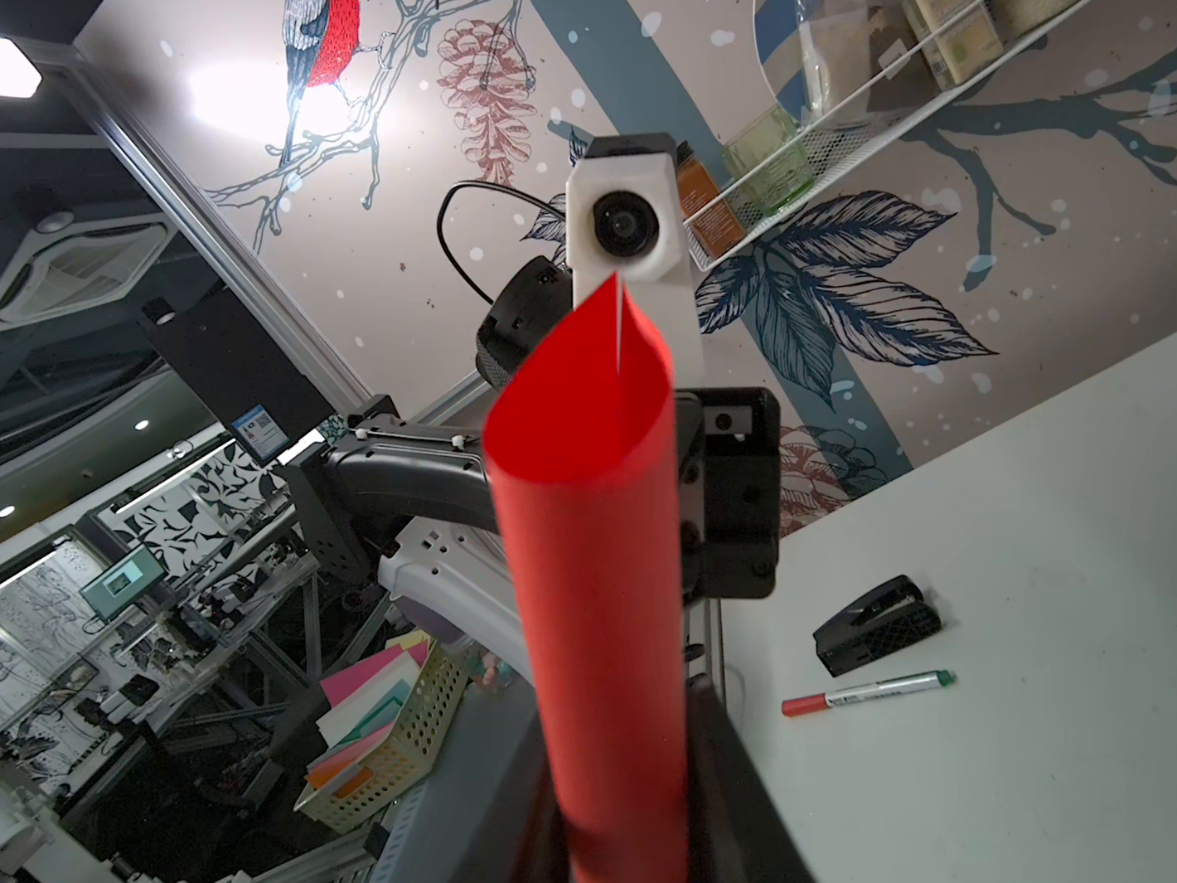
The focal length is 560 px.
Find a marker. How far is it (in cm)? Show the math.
Position in the image: (942, 677)
Edges: (781, 709), (954, 675)
Span in the image = √((954 - 781)² + (709 - 675)²) = 176 px
Real span ≈ 14.4 cm
Depth = focal length × real span / span in the image = 560 × 14.4 / 176 = 45.8 cm
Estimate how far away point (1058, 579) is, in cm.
44.7
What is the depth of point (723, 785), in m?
0.072
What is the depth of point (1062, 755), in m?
0.357
